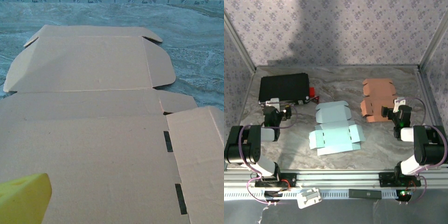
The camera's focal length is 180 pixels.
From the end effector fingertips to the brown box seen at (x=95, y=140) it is 0.069 m.
